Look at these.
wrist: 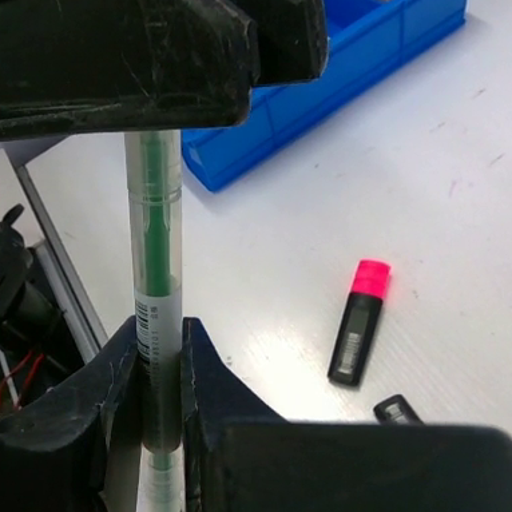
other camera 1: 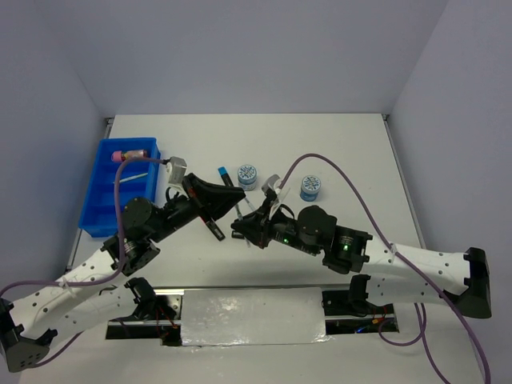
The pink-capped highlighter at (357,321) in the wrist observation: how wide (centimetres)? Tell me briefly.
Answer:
roughly 2.7 centimeters
